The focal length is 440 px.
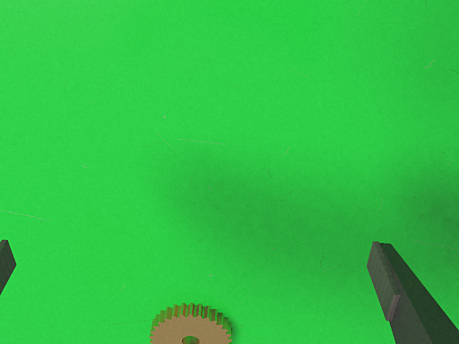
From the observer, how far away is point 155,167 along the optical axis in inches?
8.66

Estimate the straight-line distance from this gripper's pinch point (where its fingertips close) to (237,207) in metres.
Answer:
0.099

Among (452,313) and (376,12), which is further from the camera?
(452,313)

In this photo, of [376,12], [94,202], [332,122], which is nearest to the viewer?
[376,12]

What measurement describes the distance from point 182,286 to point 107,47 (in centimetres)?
14.8

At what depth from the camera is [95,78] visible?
0.195 meters

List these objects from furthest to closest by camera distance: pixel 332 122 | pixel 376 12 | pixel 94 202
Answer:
pixel 94 202 → pixel 332 122 → pixel 376 12

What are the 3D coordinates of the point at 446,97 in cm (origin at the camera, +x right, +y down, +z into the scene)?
(9.6, -3.3, 19.6)

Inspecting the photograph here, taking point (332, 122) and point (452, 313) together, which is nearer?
point (332, 122)

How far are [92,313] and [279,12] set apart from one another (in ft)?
0.713

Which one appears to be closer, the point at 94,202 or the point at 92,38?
the point at 92,38

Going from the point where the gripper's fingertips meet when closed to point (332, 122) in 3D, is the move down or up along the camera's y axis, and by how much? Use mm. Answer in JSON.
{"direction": "up", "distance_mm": 48}

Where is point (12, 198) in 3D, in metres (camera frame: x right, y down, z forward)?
(-0.114, 0.014, 0.233)

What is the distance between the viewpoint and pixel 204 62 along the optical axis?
19.0 centimetres

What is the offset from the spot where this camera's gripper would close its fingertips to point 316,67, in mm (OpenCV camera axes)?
(49, -70, 54)

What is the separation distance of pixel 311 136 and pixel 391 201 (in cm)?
5.9

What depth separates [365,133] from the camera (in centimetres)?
20.7

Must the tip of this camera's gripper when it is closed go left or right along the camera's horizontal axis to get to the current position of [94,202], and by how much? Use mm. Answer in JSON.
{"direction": "left", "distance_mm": 60}

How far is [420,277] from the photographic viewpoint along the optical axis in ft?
0.852

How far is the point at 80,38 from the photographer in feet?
0.606

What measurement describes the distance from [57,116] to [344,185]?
0.469ft

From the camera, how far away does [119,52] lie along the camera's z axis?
188mm

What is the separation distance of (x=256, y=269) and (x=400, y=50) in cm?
14.2

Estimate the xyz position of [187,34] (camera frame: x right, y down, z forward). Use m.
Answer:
(-0.017, -0.057, 0.183)

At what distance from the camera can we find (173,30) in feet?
0.598

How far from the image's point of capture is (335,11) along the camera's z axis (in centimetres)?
17.7

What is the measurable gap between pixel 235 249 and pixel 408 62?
0.431ft
